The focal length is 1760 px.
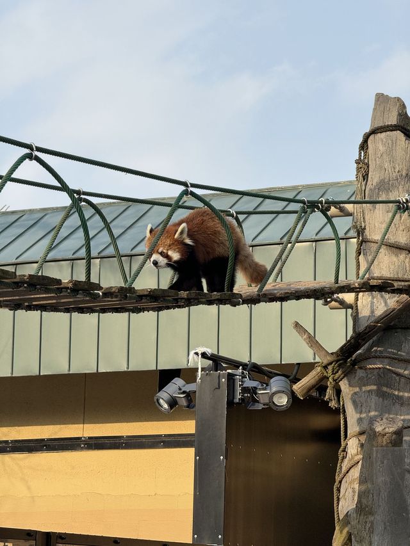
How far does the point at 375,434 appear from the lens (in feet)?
30.4

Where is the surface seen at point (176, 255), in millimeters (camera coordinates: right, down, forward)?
(-216, -136, 13308)

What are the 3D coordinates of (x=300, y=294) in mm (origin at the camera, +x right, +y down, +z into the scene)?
(568, 130, 10498)

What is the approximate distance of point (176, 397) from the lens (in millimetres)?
15820

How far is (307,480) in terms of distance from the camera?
60.2 feet

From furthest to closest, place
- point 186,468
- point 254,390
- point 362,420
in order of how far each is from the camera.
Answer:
1. point 186,468
2. point 254,390
3. point 362,420

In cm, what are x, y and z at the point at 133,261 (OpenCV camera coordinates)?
(-76, -12, 1870)

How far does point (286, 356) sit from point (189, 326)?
51.2 inches

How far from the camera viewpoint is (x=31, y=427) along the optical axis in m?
21.7

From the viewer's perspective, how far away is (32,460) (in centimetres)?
2139

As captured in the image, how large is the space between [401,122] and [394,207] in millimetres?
669

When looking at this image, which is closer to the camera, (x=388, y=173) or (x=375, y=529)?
(x=375, y=529)

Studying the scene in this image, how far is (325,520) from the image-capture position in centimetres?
1888

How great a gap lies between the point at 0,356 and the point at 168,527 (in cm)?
281

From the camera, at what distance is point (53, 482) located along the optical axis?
69.0ft

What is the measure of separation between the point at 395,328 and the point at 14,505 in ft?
36.5

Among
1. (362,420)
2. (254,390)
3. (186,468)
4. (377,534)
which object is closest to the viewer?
(377,534)

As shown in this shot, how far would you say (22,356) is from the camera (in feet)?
62.1

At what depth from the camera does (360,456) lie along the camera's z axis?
10.5 m

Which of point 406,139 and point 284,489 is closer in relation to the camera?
point 406,139

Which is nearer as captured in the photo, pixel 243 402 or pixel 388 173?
pixel 388 173

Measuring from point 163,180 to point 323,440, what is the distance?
31.1 feet

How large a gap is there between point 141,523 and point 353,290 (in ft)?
33.3
